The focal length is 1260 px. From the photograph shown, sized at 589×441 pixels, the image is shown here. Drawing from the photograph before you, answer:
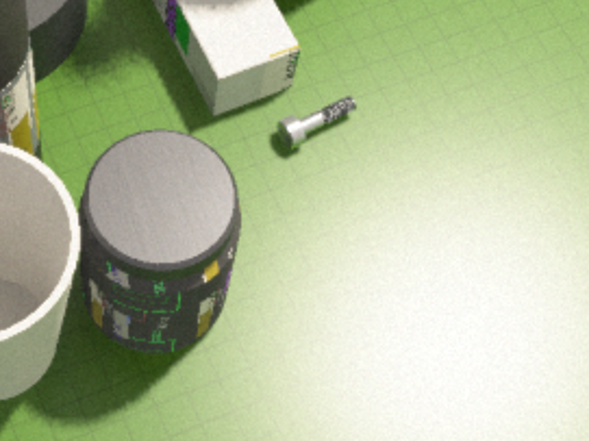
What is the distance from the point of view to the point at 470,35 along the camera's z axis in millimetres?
645

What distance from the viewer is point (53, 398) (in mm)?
540

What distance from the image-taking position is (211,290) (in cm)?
50.5

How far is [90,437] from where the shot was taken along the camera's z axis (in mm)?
536

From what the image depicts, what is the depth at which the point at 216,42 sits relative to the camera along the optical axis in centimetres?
58.2
